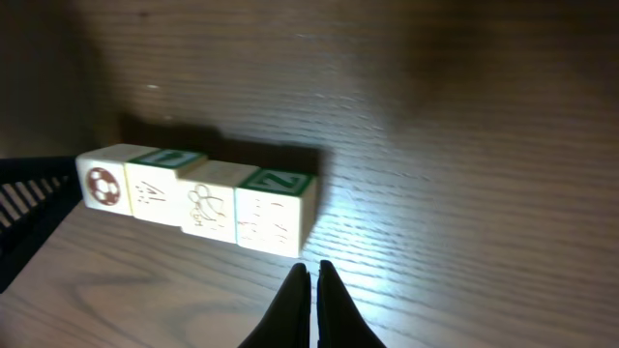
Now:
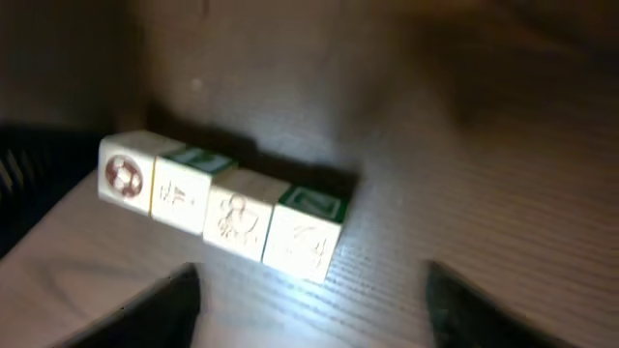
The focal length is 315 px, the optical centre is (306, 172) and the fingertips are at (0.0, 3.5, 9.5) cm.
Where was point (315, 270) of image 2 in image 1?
[285, 243]
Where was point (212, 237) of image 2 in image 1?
[189, 228]
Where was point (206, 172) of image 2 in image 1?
[170, 168]
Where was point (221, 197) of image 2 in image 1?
[187, 189]
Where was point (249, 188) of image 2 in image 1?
[213, 176]
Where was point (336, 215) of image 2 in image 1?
[299, 188]
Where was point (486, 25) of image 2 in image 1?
out of view
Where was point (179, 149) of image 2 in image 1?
[149, 153]
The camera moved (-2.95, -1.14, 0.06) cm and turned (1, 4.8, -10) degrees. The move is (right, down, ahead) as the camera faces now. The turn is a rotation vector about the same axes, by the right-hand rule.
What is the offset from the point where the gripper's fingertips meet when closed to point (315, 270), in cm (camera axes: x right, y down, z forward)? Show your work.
Match in image 1: (285, 243)
Lens distortion: small
Corrected for the turn = (285, 243) rotated by (-1, -4.8, 10) degrees = (246, 242)
Disparity in x = 246 - 315 = -69 px
Pixels from centre = 246 - 306 = -60 px
Depth = (focal length * move right - pixels from centre * move ahead) / disparity = (315 * (-2.95) - (-60) * 0.06) / (-69) = (-929.25 - (-3.6)) / (-69) = -925.65 / (-69) = 13.4 cm
Right of the camera = (x - centre x) * depth / focal length = (315 - 306) * 13.4 / 315 = 0.4 cm
Down from the camera = (y - centre y) * depth / focal length = (270 - 172) * 13.4 / 315 = 4.2 cm
Offset = (right, down, depth) - fingertips = (0.4, 4.2, 13.4) - (0.0, 3.5, 9.5) = (0.4, 0.7, 3.9) cm
Between the fingers? no
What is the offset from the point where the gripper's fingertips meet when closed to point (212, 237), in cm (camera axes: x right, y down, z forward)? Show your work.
Match in image 1: (189, 228)
Lens distortion: small
Corrected for the turn = (189, 228) rotated by (-1, -4.8, 10) degrees = (149, 211)
Disparity in x = 149 - 212 = -63 px
Pixels from centre = 149 - 306 = -157 px
Depth = (focal length * move right - pixels from centre * move ahead) / disparity = (315 * (-2.95) - (-157) * 0.06) / (-63) = (-929.25 - (-9.42)) / (-63) = -919.83 / (-63) = 14.6 cm
Right of the camera = (x - centre x) * depth / focal length = (212 - 306) * 14.6 / 315 = -4.4 cm
Down from the camera = (y - centre y) * depth / focal length = (237 - 172) * 14.6 / 315 = 3.0 cm
Offset = (right, down, depth) - fingertips = (-4.4, 3.0, 14.6) - (0.0, 3.5, 9.5) = (-4.4, -0.5, 5.1) cm
Between the fingers? no
